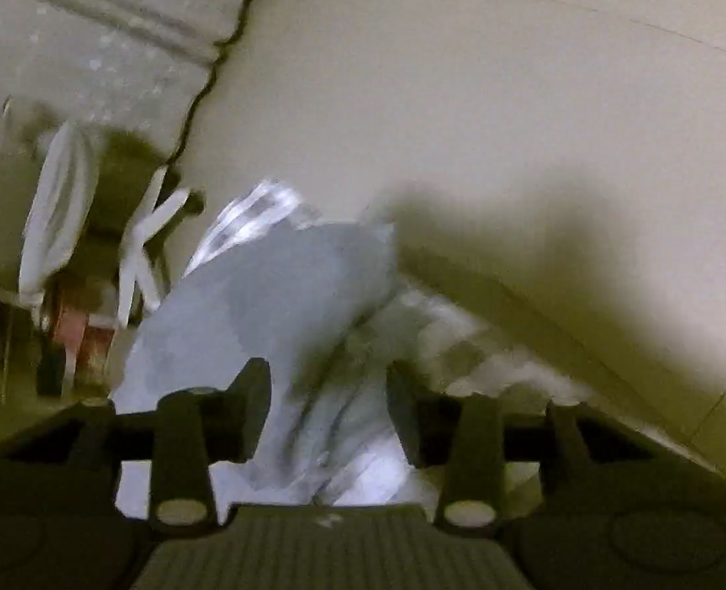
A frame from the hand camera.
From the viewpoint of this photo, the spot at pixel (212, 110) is 60.8 inches away.
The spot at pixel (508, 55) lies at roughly 28.5 inches from the camera.
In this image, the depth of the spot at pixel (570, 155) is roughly 24.6 inches.
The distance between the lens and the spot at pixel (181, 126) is 63.5 inches.
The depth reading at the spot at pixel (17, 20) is 43.8 inches.
